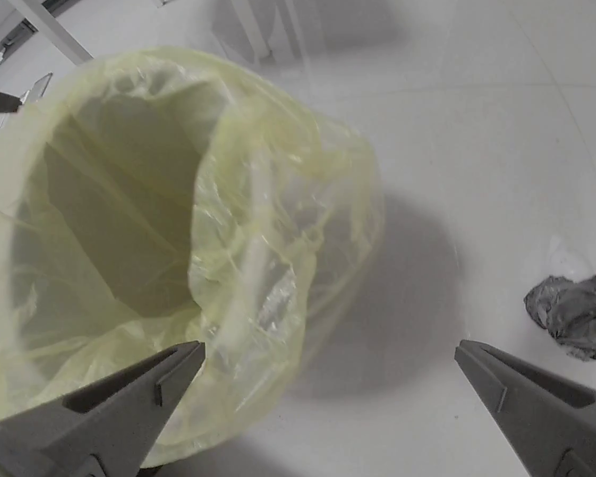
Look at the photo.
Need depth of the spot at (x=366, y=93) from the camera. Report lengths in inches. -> It's 14.8 in away.
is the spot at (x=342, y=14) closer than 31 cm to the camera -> No
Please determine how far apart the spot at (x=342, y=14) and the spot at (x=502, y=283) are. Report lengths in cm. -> I'd say 53.8 cm.
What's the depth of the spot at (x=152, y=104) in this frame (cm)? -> That's 15.1 cm.
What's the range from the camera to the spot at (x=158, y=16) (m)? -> The spot at (x=158, y=16) sits about 0.580 m away.
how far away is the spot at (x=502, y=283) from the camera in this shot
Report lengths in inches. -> Around 11.2 in.
